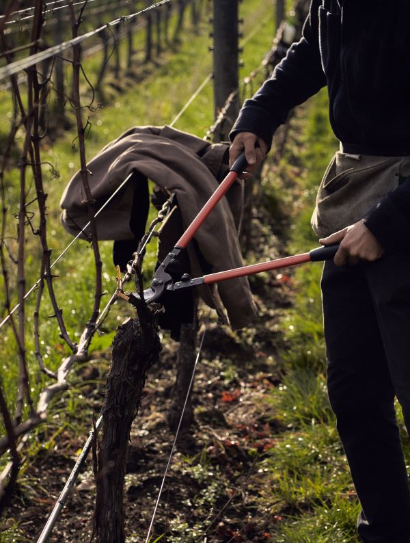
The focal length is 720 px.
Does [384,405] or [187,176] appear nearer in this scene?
[384,405]

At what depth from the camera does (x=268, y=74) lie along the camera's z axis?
687 centimetres

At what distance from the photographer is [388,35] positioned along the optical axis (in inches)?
79.0

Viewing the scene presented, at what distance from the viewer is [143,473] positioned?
125 inches

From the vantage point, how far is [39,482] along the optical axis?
3.13m

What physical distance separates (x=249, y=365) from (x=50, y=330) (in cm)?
118

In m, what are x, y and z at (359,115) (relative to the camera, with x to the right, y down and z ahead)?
(0.46, -0.46, 2.15)

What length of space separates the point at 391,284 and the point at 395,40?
2.24 ft

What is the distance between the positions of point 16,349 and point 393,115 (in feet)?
8.61

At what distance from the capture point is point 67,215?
2883mm

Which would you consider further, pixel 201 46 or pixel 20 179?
pixel 201 46

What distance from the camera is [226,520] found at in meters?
2.92

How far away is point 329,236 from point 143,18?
67.9 ft

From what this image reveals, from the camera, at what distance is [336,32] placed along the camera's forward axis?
7.28ft

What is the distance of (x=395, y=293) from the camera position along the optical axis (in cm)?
208

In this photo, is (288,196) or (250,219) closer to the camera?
(250,219)

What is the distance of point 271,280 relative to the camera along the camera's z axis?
5.35m

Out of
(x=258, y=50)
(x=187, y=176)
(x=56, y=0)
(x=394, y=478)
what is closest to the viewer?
(x=56, y=0)

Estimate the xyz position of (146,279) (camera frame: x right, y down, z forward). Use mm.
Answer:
(-391, 53, 4820)

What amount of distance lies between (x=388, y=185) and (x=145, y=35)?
2340 centimetres

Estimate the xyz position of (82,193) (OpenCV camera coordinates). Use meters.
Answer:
(-0.47, -0.30, 2.78)

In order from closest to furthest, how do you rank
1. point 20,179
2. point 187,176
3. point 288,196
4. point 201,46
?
point 20,179 → point 187,176 → point 288,196 → point 201,46

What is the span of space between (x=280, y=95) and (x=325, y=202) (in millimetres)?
535
